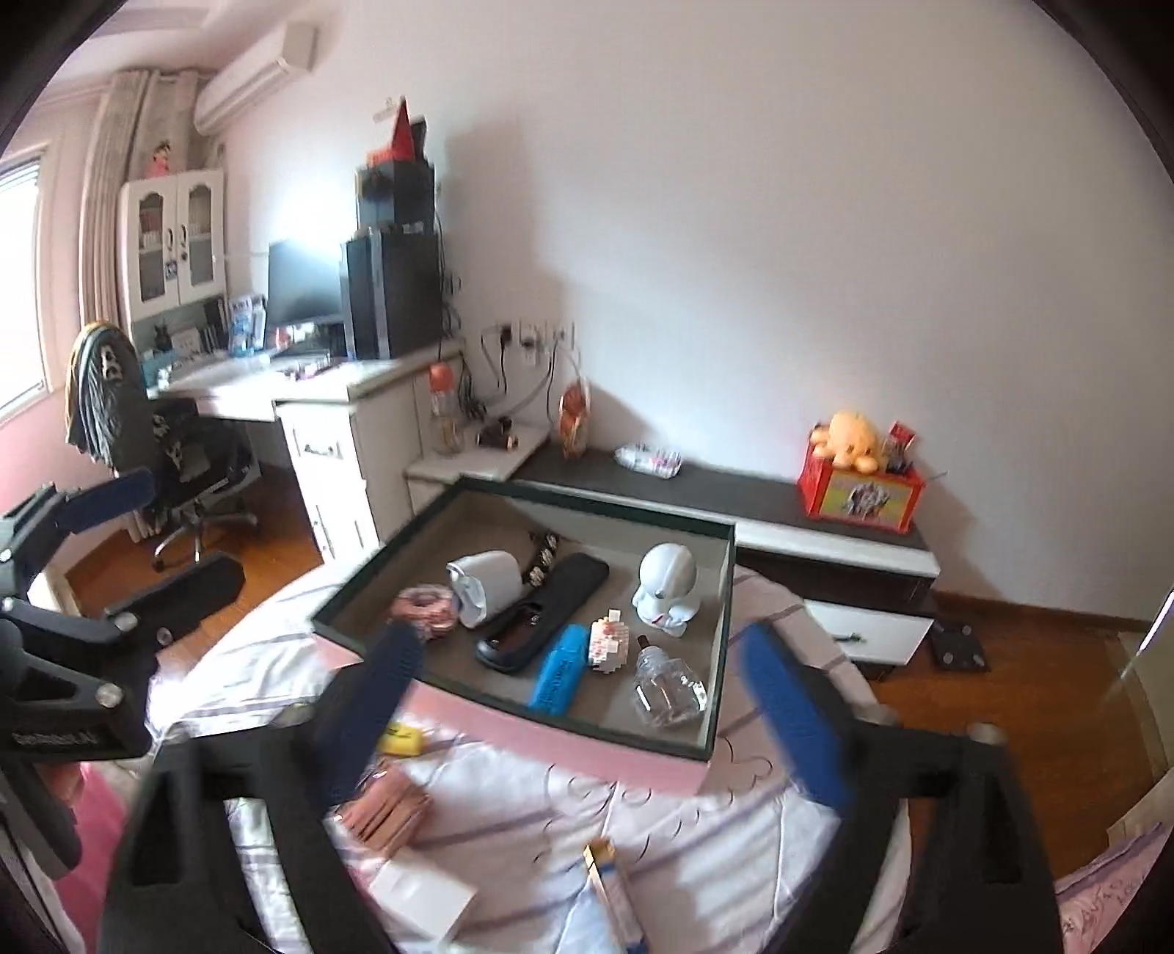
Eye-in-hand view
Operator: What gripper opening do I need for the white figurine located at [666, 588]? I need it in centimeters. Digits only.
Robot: 4.2
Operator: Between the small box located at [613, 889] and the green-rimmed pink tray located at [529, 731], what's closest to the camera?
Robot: small box
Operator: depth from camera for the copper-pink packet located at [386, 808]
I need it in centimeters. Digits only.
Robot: 18.7
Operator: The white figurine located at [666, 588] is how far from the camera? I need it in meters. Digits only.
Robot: 0.329
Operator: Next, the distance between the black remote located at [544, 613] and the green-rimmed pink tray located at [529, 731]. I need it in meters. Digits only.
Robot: 0.120
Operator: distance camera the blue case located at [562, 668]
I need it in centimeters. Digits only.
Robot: 30.4
